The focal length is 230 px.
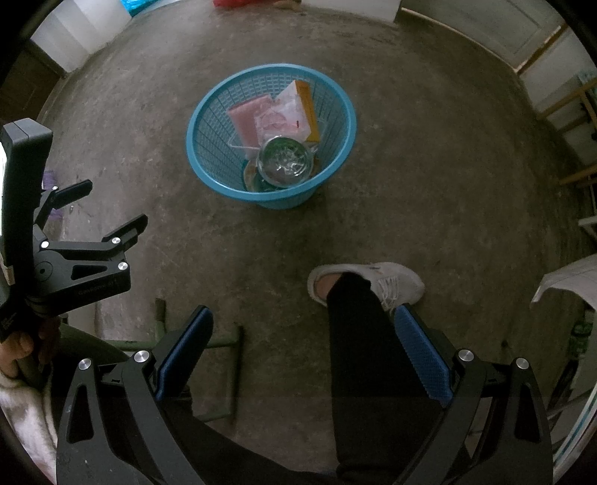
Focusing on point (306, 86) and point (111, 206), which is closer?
point (306, 86)

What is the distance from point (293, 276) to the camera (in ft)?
1.619

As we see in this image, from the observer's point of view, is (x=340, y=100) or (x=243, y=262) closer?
(x=340, y=100)

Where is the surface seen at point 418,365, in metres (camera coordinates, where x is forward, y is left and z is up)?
(0.085, -0.052, -0.052)

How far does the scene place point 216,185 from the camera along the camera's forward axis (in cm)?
28.5

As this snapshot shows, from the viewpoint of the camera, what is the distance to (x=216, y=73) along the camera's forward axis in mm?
536

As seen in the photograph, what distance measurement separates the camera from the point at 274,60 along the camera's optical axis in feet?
1.755

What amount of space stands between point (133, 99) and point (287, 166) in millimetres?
794

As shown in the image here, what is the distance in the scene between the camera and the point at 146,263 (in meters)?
0.501

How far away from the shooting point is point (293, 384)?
0.479m

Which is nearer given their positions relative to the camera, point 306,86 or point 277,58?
point 306,86

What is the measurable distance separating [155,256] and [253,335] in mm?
317

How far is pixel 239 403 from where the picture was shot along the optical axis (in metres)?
0.477

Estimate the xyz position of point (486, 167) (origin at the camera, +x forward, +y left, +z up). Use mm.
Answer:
(502, -553, 247)

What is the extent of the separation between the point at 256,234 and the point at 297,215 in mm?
99

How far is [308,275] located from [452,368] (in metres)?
0.421

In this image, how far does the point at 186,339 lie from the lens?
82mm
